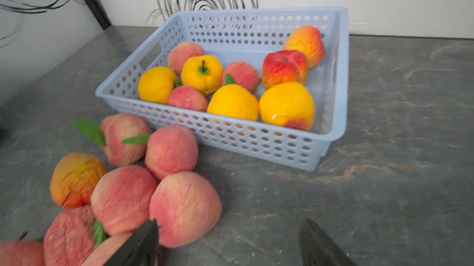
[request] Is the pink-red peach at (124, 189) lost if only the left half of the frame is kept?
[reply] no
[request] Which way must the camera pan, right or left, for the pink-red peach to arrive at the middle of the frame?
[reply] left
